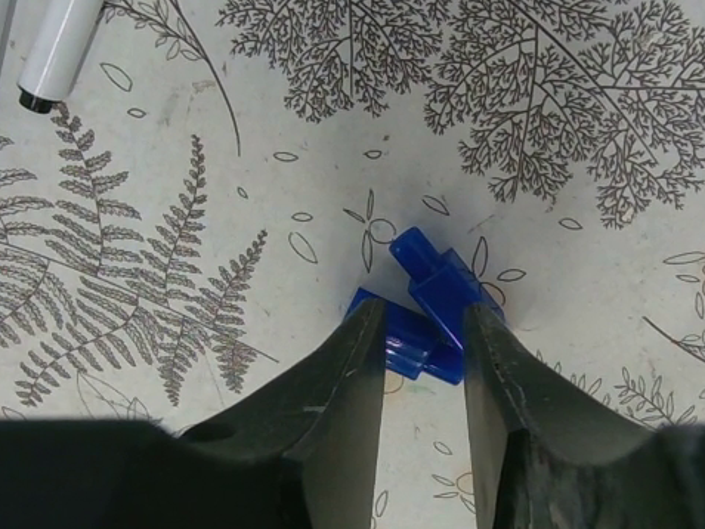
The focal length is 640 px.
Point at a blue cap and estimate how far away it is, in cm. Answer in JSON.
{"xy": [445, 288], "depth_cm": 15.5}
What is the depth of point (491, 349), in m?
0.109
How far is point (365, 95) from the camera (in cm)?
14.8
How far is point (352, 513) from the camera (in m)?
0.096
